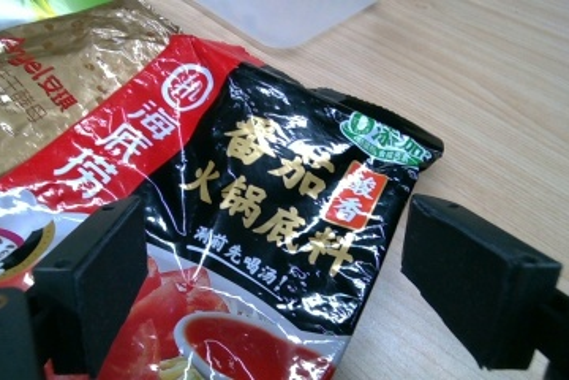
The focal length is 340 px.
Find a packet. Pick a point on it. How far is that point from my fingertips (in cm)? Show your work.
Where the fingertips would meet: pixel (272, 216), depth ~ 11.2 cm
Packet: pixel (271, 176), depth ~ 13.8 cm
Ahead = object depth - fingertip depth = 13.8 - 11.2 = 2.6 cm
Right of the fingertips ~ 0.1 cm
Down from the fingertips ~ -1.4 cm
Total distance = sqrt(ahead**2 + right**2 + down**2) = sqrt(2.6**2 + 0.1**2 + (-1.4)**2) = 3.0 cm
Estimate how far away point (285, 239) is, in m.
0.13
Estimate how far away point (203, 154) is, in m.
0.15
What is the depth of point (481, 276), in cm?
7.0
